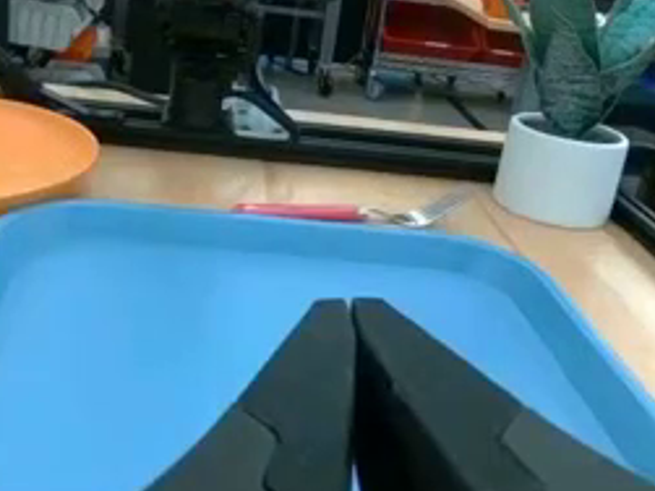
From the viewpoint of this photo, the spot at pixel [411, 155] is 74.6 cm away.
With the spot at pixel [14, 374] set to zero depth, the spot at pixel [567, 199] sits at 28.8 cm.
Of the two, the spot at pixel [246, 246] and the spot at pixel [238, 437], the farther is the spot at pixel [246, 246].
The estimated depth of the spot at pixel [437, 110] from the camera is 398.0 cm.
